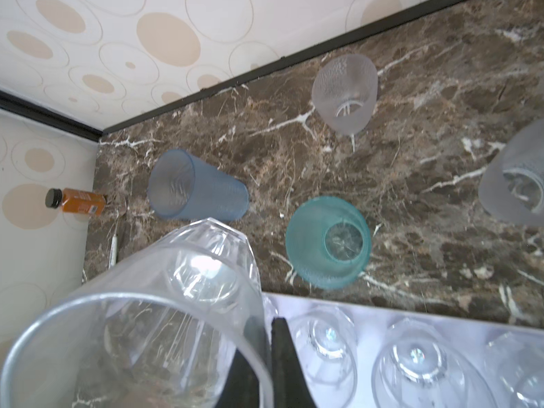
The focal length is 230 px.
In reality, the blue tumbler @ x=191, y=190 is 7 centimeters wide.
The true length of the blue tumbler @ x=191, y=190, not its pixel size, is 14 centimeters.
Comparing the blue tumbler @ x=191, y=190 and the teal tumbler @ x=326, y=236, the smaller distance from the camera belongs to the blue tumbler.
